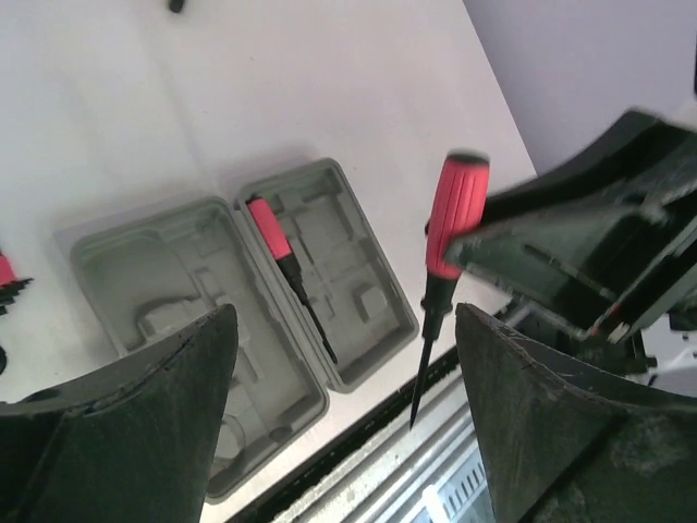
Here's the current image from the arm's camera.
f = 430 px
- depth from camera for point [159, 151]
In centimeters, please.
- 34.6 cm
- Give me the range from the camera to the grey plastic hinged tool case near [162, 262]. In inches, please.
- 12.6 in
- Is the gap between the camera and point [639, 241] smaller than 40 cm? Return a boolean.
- True
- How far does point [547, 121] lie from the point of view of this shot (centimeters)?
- 73.9 cm
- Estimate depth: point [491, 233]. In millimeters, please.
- 184 mm
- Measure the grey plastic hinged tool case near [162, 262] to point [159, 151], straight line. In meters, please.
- 0.095 m
